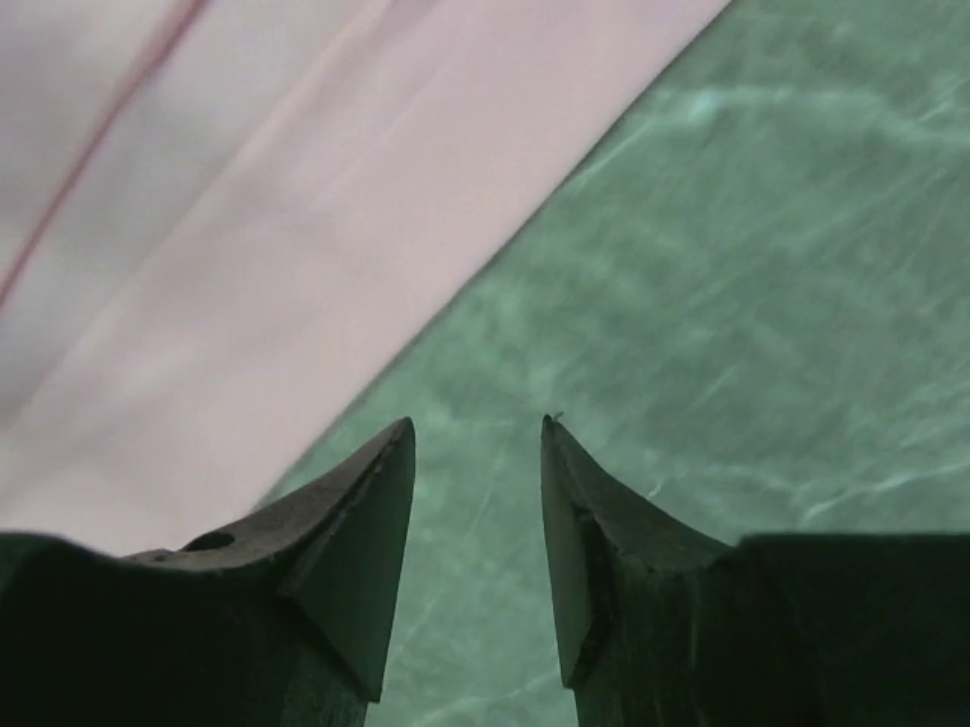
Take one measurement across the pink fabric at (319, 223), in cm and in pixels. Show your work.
Physical size ≈ 15.0 cm
Edge pixels: (161, 78), (426, 322)
Size in pixels = √((426 - 161)² + (322 - 78)²) = 360 px
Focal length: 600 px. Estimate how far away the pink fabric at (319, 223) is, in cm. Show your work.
Distance = focal length × physical size / size in pixels = 600 × 15.0 / 360 = 25.0 cm
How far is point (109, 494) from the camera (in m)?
0.293
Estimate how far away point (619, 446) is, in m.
0.301
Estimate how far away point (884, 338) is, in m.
0.293
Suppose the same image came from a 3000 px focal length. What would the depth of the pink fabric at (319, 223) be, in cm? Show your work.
Distance = focal length × physical size / size in pixels = 3000 × 15.0 / 360 = 125.0 cm
